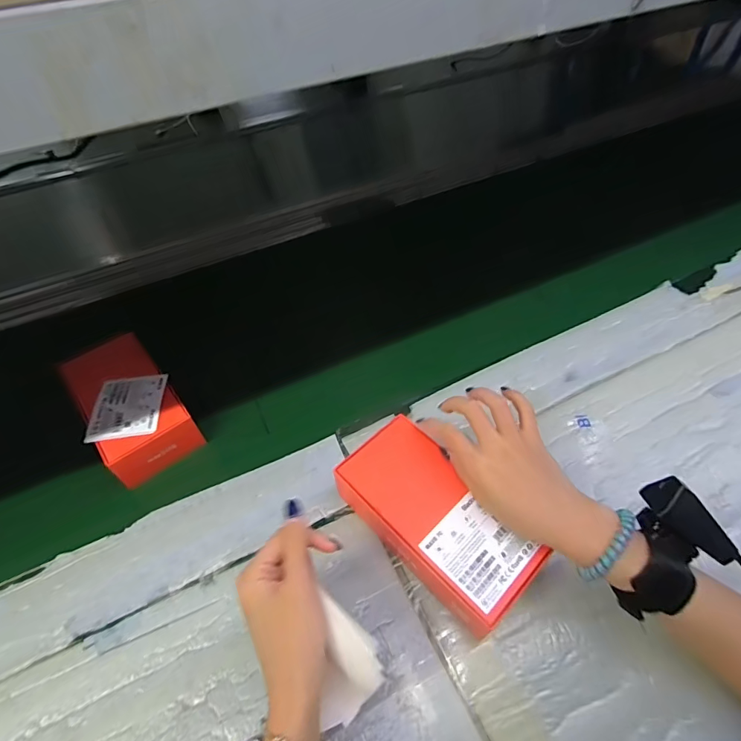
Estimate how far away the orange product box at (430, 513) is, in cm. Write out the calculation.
Endpoints: (360, 446), (515, 601)
True span: about 20.1 cm
Span in the image = sqrt((515 - 360)^2 + (601 - 446)^2) = 219 px
Focal length: about 440 px
Distance from the camera = focal length * true span / span in the image = 440 * 20.1 / 219 = 40.4 cm
